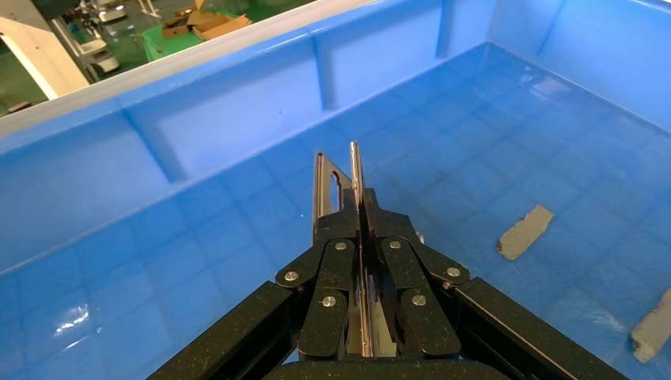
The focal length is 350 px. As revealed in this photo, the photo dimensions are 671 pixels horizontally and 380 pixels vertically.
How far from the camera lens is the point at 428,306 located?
0.089 metres

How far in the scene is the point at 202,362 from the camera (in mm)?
75
